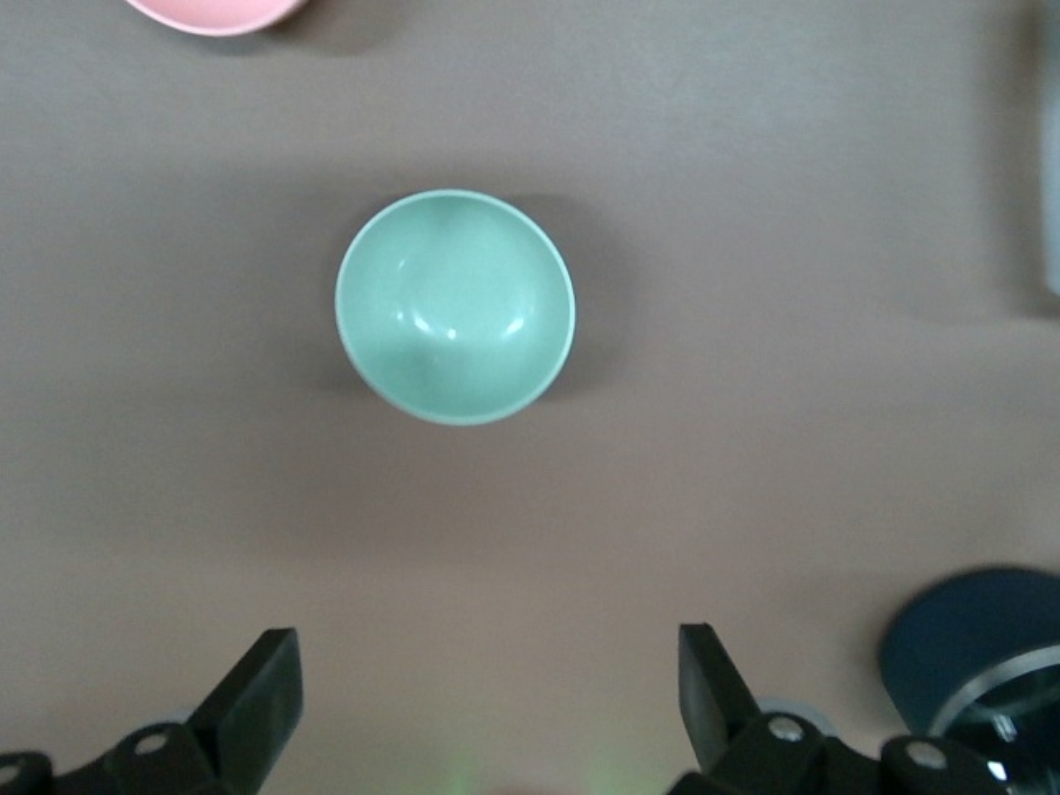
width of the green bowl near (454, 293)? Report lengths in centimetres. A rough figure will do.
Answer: Something like 14 cm.
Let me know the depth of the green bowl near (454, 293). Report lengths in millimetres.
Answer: Close to 397 mm.
